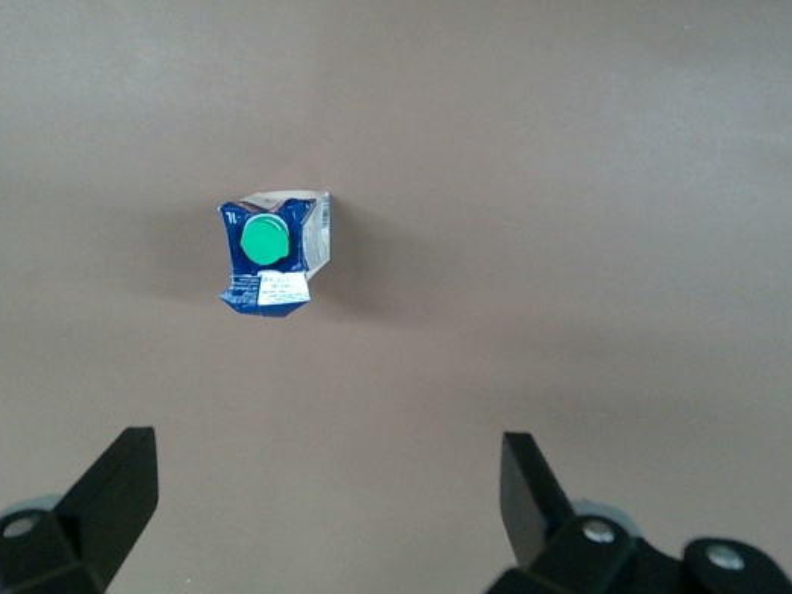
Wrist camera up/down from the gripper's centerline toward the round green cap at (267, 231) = up
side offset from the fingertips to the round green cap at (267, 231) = left by 6 centimetres
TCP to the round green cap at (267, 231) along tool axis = 24 centimetres
